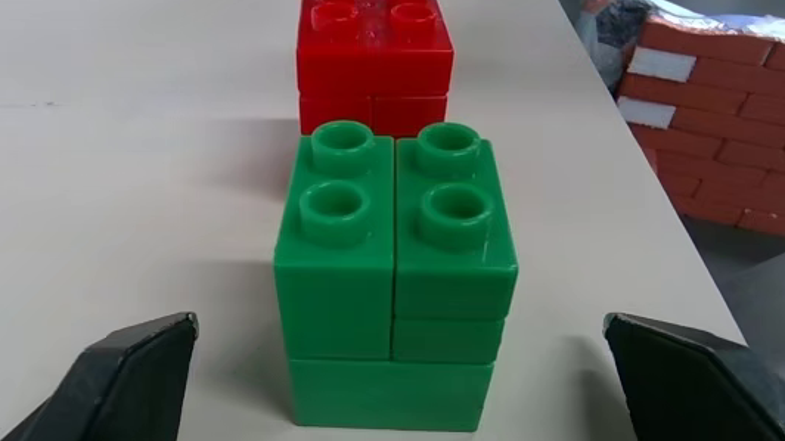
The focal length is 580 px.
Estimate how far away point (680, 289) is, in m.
0.122
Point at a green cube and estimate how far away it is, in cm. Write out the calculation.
Location: (335, 235)
Edges: (278, 240), (393, 240)
Size in the image = 393 - 278 = 115 px
Real size ≈ 1.5 cm
Depth = focal length · real size / size in the image = 580 · 1.5 / 115 = 7.6 cm
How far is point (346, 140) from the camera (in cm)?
9.4
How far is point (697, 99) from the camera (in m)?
1.041
